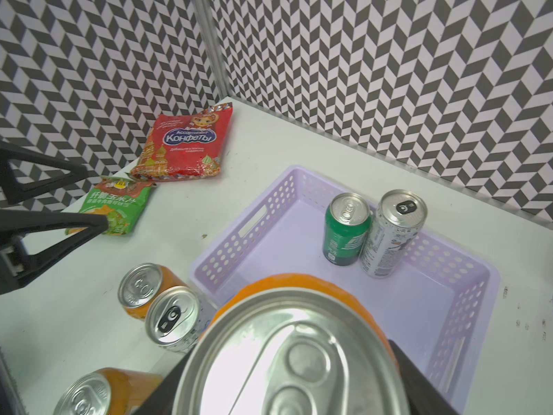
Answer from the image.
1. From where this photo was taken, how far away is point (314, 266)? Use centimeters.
39.8
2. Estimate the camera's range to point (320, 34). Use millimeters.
479
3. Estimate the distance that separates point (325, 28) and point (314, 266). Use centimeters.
43.2
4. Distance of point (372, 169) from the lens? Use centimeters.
50.3
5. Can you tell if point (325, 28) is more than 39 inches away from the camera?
no
